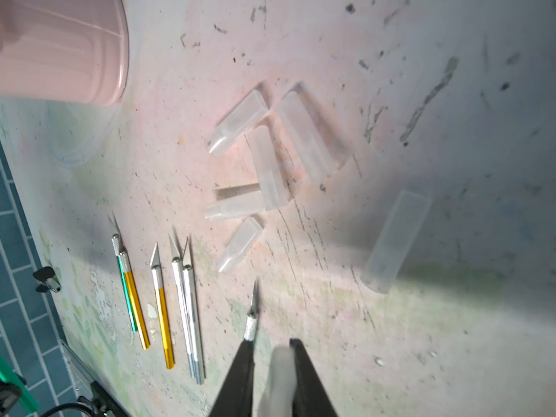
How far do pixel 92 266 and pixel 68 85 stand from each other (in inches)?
10.07

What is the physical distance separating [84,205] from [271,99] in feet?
0.97

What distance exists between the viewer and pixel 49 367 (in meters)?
0.56

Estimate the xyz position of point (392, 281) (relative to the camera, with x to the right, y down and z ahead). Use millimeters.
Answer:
(52, 32, 110)

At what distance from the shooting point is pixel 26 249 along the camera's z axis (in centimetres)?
51.6

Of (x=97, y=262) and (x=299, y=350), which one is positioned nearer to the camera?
(x=299, y=350)

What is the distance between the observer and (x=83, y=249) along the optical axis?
0.32 metres

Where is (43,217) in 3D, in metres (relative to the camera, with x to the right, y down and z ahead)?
(-0.432, 0.015, 0.404)

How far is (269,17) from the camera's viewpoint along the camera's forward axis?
0.11 meters

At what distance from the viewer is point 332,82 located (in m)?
0.10

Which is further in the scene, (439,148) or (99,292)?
(99,292)

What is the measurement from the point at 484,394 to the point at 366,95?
0.12m

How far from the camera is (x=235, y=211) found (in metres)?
0.15

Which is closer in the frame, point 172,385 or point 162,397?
point 172,385

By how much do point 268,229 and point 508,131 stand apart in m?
0.11

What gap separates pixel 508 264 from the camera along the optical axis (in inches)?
3.45

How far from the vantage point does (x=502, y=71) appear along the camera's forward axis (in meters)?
0.08

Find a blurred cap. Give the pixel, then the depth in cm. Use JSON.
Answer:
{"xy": [280, 379], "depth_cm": 7.4}
